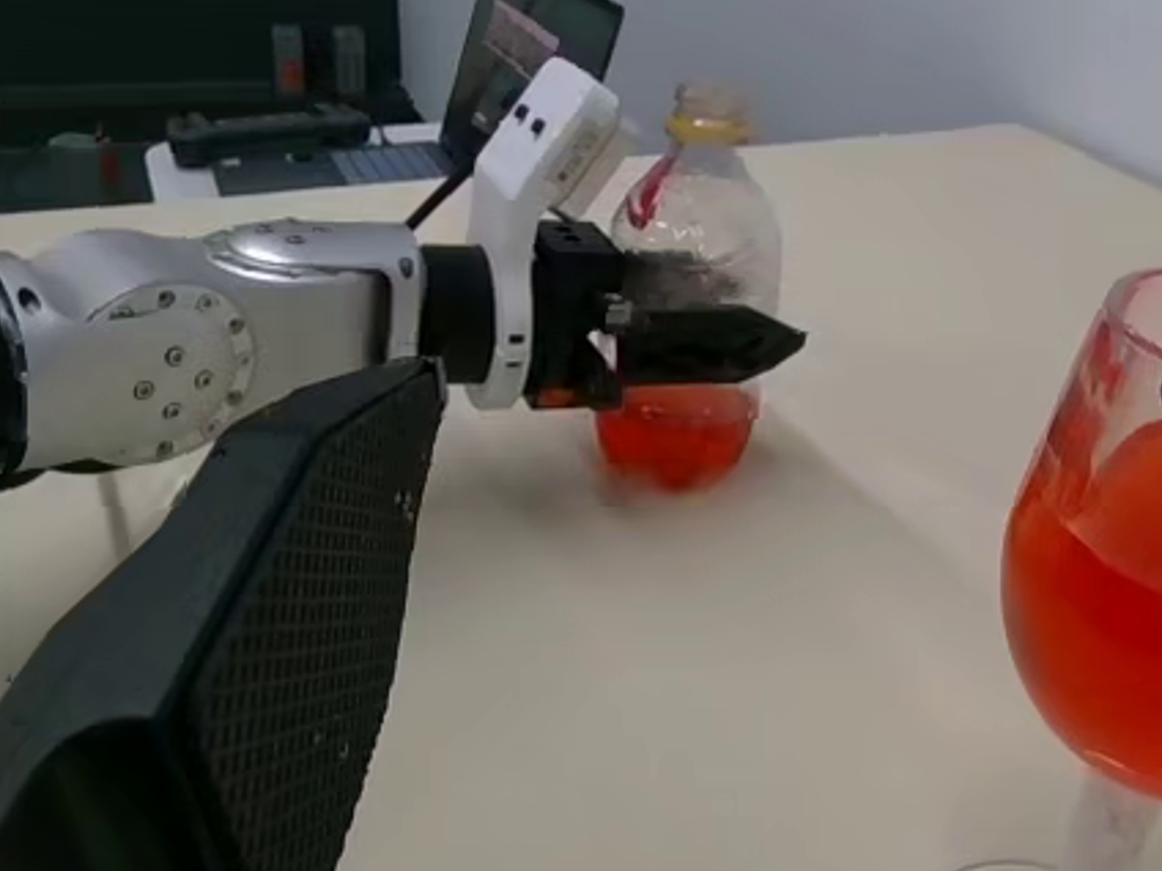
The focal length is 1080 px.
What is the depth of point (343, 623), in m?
0.076
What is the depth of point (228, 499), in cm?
6.9
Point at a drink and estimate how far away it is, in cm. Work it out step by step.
Position in the image: (678, 439)
Opposite edges: (598, 438), (749, 438)
Apparent span = 749 - 598 = 151 px
Real span: about 5.6 cm
Distance = focal length * real span / apparent span = 1080 * 5.6 / 151 = 40.1 cm
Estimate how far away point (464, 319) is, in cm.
34.4
